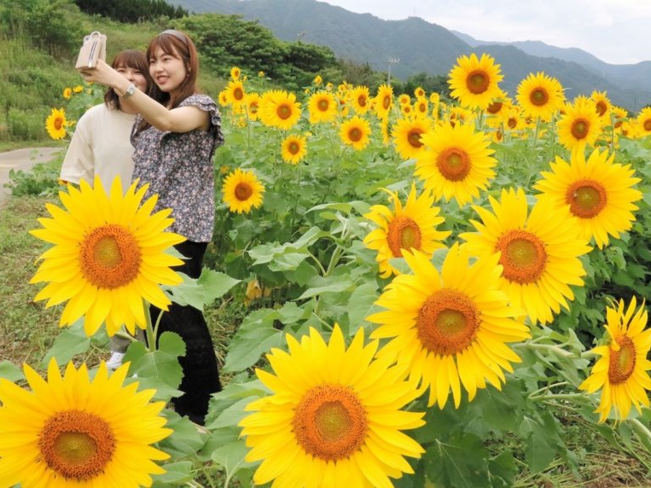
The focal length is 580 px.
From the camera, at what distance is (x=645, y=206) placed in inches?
141

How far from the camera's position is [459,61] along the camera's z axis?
362cm

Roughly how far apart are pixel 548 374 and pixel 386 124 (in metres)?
2.73

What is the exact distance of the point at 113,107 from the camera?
10.4 ft

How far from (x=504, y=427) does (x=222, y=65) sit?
26228 mm

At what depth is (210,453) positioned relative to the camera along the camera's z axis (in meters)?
1.36

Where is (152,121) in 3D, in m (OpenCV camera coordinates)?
(-0.75, -0.53, 2.52)

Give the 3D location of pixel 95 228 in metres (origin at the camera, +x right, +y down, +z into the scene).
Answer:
(-0.45, -0.03, 1.14)

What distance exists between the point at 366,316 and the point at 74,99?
803cm

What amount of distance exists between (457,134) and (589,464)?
1745mm

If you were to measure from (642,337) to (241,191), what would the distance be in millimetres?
3141

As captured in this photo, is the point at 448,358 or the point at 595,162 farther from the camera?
the point at 595,162

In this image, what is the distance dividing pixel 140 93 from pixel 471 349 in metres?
1.85

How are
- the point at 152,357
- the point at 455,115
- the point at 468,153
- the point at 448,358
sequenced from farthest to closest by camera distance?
the point at 455,115 > the point at 468,153 > the point at 152,357 > the point at 448,358

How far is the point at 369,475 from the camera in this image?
927 millimetres

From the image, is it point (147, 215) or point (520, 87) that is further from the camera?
point (520, 87)

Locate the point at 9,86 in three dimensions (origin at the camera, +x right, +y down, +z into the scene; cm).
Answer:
(-877, -438, 1630)

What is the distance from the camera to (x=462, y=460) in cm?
138

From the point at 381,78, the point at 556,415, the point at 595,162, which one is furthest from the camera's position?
the point at 381,78

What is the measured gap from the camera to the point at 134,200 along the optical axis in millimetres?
1129

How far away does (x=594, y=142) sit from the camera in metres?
3.99

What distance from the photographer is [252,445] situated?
37.4 inches

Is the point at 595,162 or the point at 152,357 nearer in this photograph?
the point at 152,357
